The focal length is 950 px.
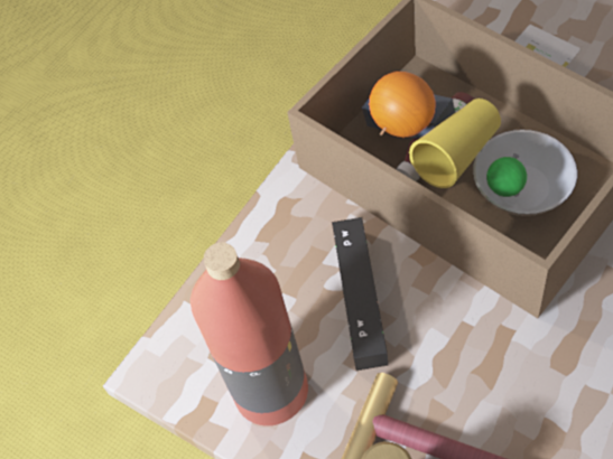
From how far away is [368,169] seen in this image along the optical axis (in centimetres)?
115.0

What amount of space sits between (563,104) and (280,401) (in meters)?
0.530

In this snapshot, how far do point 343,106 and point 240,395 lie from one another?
437 mm

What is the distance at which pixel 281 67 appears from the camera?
7.194 ft

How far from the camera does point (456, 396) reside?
109.1 centimetres

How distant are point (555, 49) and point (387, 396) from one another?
0.588 meters

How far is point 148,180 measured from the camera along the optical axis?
2.064 metres

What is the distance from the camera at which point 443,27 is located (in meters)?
1.275

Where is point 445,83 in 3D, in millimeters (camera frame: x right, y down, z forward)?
(196, -207, 1334)

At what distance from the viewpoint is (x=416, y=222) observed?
45.86 inches

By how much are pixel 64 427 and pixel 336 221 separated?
85.0cm

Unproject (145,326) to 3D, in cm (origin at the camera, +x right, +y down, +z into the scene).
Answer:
(-31.2, 18.8, 187.8)

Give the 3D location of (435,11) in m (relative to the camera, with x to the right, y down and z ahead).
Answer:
(0.172, -0.292, 1.262)

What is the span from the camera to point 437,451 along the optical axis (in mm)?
1038

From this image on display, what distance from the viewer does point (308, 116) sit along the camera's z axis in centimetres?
121.7

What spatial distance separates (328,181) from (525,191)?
0.841 feet

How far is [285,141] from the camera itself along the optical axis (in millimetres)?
2079
